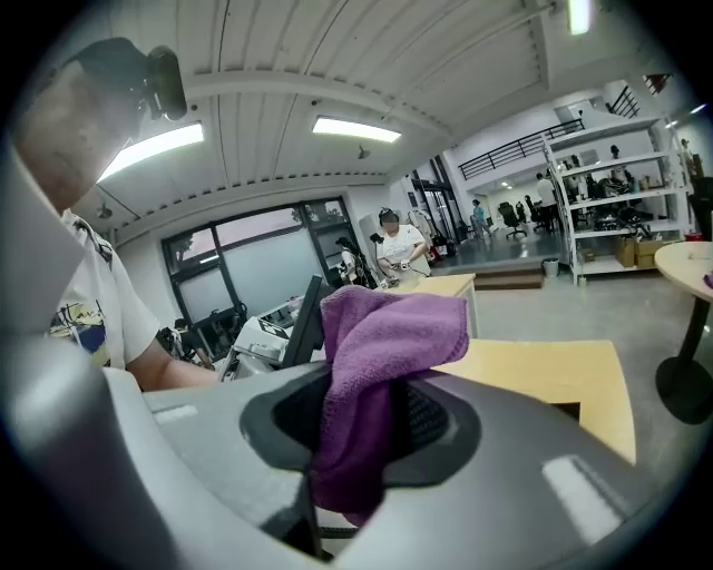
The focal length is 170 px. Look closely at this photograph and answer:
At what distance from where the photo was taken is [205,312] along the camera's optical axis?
215.6 cm

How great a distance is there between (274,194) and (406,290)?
262.5 centimetres

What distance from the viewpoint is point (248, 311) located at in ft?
8.30

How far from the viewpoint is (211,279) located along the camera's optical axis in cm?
222.7

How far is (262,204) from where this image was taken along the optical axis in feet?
8.43

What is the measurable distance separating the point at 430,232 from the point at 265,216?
151.30 inches

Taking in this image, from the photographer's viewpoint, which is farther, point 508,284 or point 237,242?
point 237,242

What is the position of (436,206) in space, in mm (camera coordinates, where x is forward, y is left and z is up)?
(5331, -2607, 2628)

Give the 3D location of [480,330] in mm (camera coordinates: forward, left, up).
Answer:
(1673, -1373, -555)

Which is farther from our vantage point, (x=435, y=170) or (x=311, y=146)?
(x=435, y=170)

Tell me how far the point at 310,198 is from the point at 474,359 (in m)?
3.55

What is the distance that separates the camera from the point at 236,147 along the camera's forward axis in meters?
1.39

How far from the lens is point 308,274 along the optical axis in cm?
311.7

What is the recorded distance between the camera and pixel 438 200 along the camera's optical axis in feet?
17.77

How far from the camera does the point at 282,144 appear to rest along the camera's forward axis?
5.544 ft

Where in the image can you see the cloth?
[373, 374]

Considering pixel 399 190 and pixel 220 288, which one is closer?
pixel 220 288

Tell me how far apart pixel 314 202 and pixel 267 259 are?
59.06 inches
